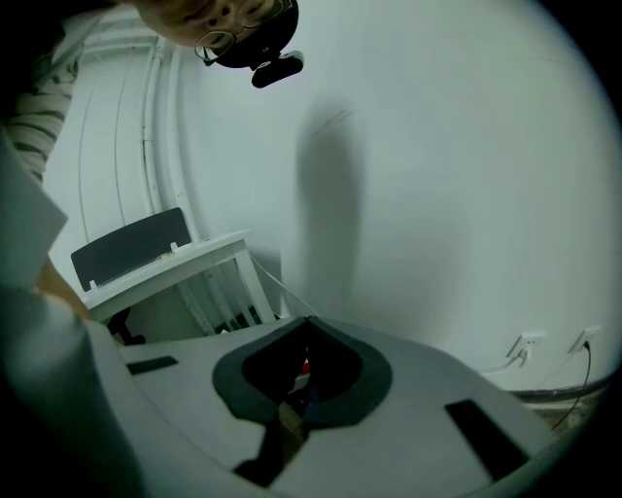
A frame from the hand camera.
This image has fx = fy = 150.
The picture puts the point at (198, 304) at a depth of 832 millimeters.
The distance between the lens and the point at (388, 135) is 237 millimeters.
Of the two, the point at (379, 284) and the point at (224, 301), the one nearest the camera is the point at (379, 284).
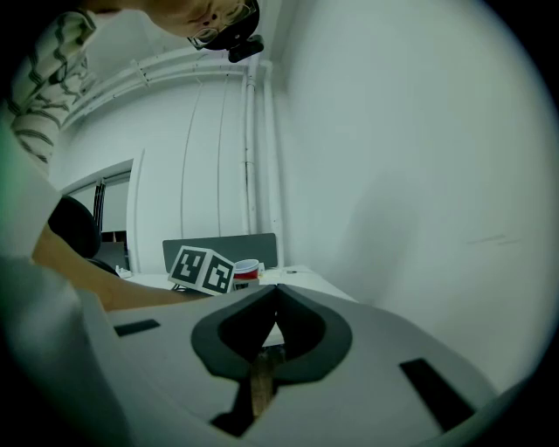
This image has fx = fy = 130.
The picture puts the point at (304, 147) at a depth of 944 millimeters.
The distance between the lens and the point at (245, 141) is 959 millimeters.
Of the two, the point at (314, 182) and the point at (279, 111), the one nearest the camera is the point at (314, 182).
